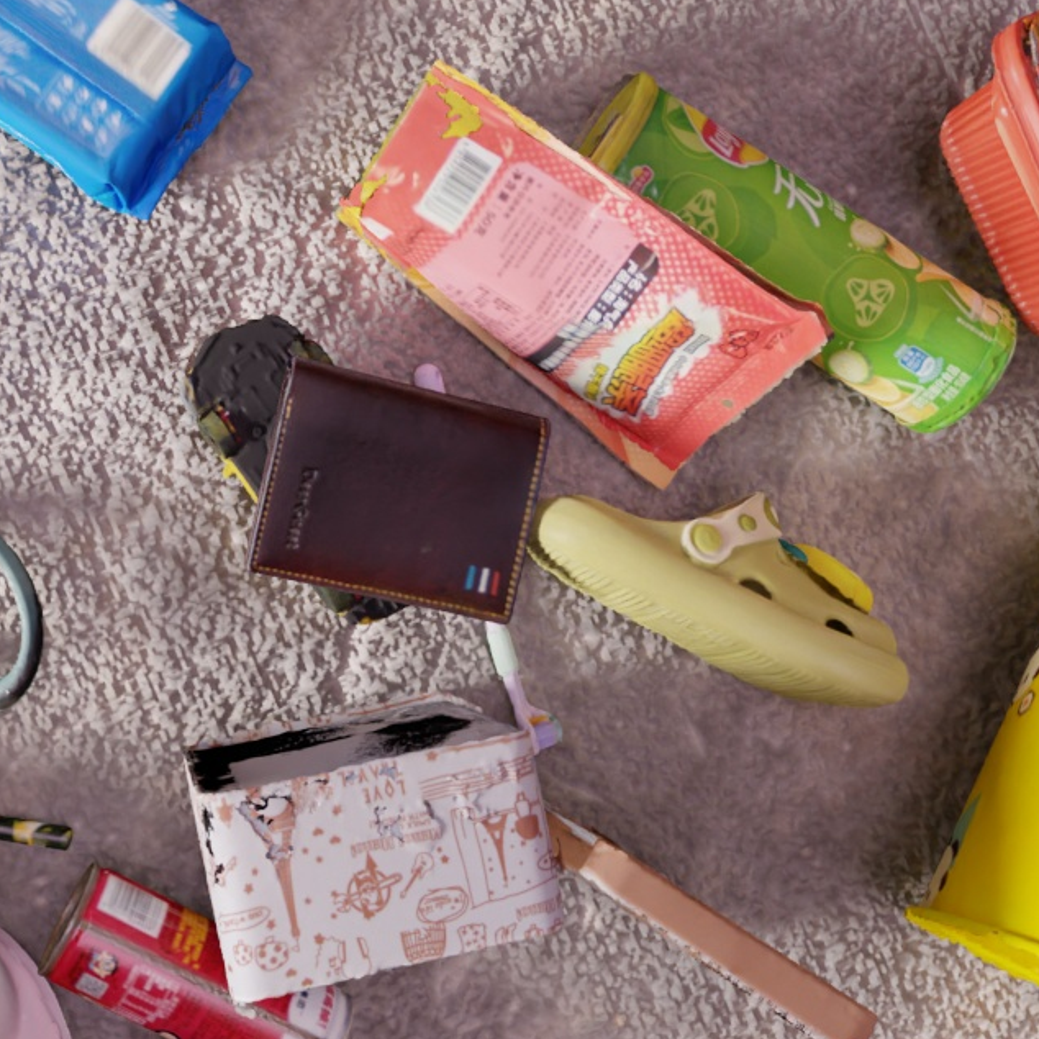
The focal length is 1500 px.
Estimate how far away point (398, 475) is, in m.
0.653
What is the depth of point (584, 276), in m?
0.637
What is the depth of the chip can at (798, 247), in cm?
70.3
